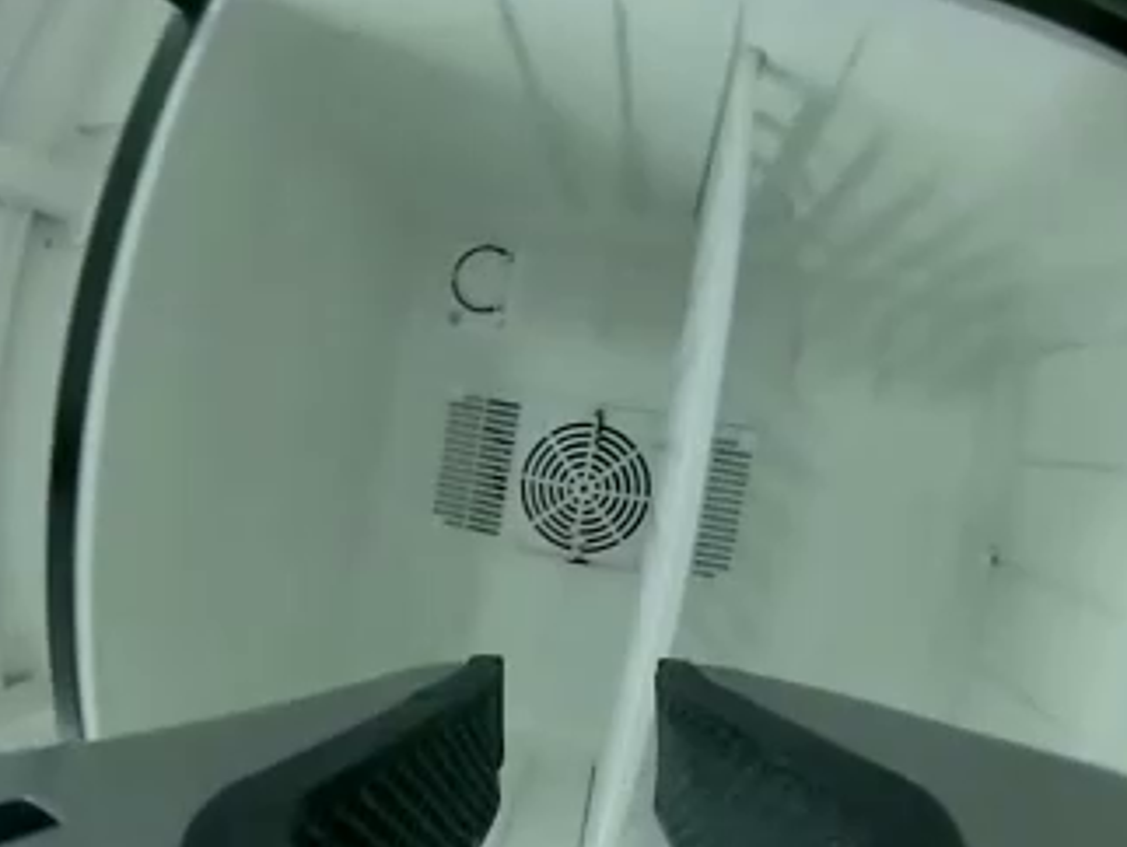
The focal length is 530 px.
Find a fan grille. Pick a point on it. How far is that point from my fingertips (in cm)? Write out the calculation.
Where the fingertips would meet: at (532, 651), depth ≈ 10.7 cm
Fan grille: at (582, 488), depth ≈ 31.2 cm
Ahead = object depth − fingertip depth = 31.2 − 10.7 = 20.5 cm
Right of the fingertips ≈ 1.7 cm
Down from the fingertips ≈ -0.2 cm
Straight-line distance = √(ahead² + right² + down²) = √(20.5² + 1.7² + (-0.2)²) = 20.6 cm
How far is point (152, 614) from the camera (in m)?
0.173
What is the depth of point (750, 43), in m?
0.149
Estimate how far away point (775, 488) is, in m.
0.306
